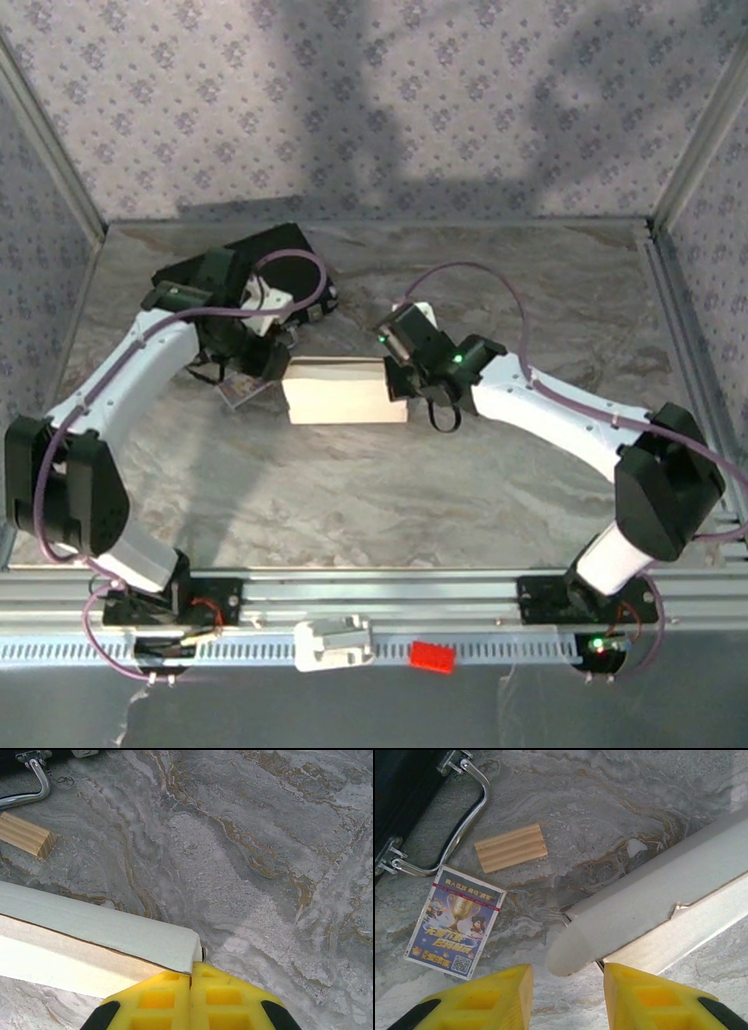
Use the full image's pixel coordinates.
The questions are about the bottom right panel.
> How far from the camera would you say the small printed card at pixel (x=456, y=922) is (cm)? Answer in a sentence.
By my estimate, the small printed card at pixel (x=456, y=922) is 19.9 centimeters from the camera.
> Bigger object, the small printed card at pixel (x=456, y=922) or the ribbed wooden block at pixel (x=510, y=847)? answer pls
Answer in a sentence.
Comparing the real dimensions of the small printed card at pixel (x=456, y=922) and the ribbed wooden block at pixel (x=510, y=847), the bigger is the small printed card.
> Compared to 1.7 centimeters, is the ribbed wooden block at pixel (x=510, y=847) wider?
Yes
